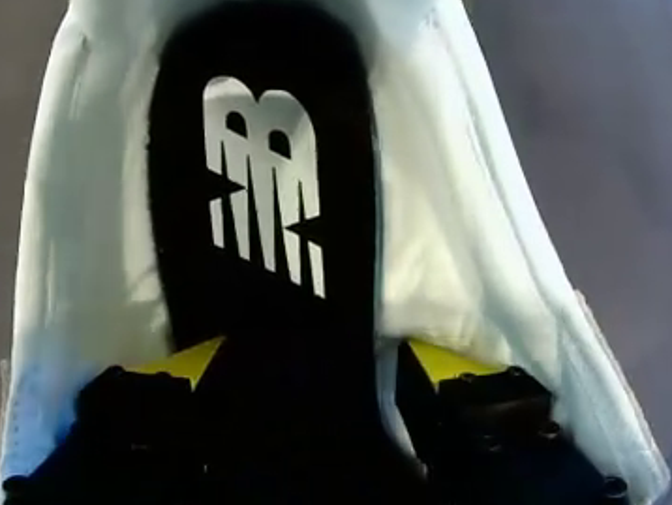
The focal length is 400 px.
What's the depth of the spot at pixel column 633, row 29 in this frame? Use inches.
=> 6.8 inches
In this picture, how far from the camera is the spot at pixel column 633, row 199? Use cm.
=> 17.5 centimeters
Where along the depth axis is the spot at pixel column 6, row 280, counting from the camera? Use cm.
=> 12.1 centimeters
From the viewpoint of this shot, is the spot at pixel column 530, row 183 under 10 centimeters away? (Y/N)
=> N
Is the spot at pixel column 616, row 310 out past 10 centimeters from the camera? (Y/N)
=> Y
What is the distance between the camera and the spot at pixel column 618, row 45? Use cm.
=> 16.9 centimeters
